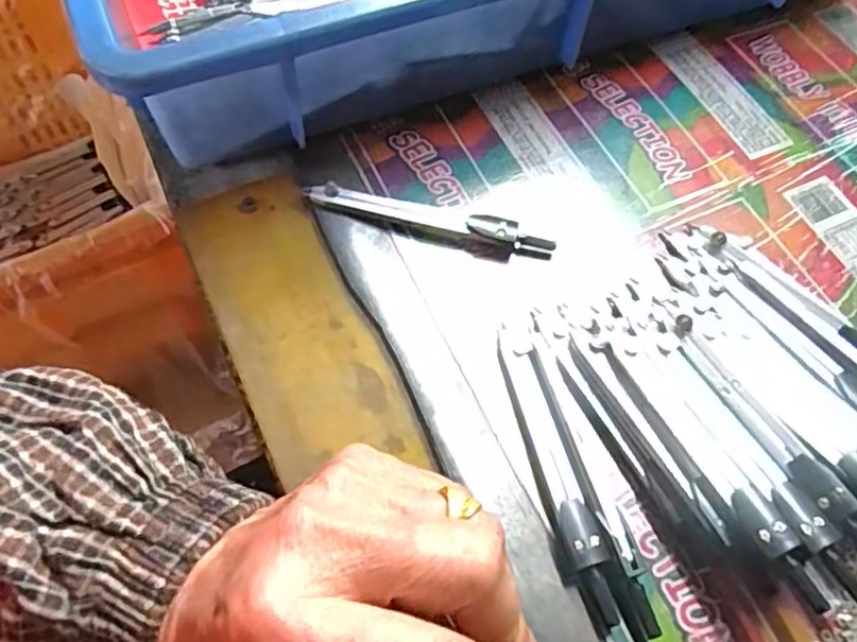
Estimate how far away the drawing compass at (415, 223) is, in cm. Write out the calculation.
Edges: (306, 199), (555, 248)
True size ≈ 11.6 cm
Size in pixels = √((555 - 306)² + (248 - 199)²) = 254 px
Focal length ≈ 670 px
Distance = focal length · true size / size in pixels = 670 · 11.6 / 254 = 30.6 cm
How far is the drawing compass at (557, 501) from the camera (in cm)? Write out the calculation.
Edges: (498, 338), (621, 623)
True size ≈ 11.5 cm
Size in pixels = √((621 - 498)² + (623 - 338)²) = 310 px
Distance = focal length · true size / size in pixels = 670 · 11.5 / 310 = 24.9 cm
